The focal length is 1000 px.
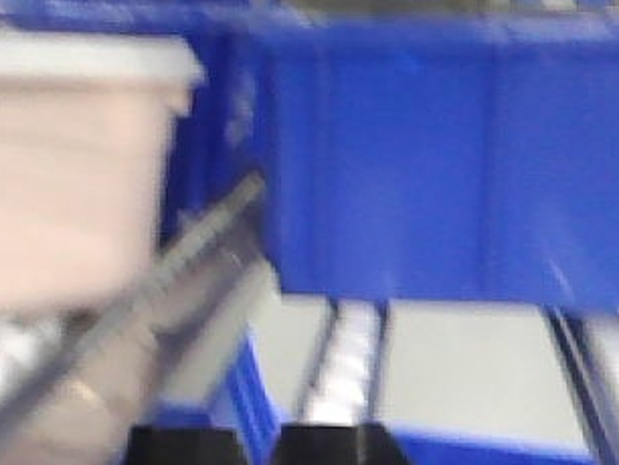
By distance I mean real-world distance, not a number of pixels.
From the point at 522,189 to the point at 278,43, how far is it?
0.158 meters

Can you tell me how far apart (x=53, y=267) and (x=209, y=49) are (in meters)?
0.252

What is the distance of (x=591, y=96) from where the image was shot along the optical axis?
54.6cm

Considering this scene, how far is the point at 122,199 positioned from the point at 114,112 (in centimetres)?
4.7

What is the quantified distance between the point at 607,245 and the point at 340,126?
0.162 meters

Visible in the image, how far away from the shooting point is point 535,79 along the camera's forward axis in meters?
0.547

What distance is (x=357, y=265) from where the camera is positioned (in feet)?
1.914

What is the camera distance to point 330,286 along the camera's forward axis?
59.4 cm

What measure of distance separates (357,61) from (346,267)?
0.118 m

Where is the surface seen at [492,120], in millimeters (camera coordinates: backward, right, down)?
(-554, 99, -61)

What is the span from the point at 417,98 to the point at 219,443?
1.534 ft

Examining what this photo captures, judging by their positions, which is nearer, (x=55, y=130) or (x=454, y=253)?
(x=55, y=130)

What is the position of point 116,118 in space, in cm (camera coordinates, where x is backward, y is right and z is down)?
(-48.1, -9.4, -5.6)

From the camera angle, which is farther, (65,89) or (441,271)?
(441,271)

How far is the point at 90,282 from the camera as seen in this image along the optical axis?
19.84 inches

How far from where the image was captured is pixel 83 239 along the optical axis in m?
0.495

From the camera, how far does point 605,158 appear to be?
55.6cm

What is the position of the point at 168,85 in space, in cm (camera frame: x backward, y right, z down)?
(-49.6, -7.0, -7.3)

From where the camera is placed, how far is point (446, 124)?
0.560 metres

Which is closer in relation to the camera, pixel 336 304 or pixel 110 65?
pixel 110 65

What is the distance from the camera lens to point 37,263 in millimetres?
487
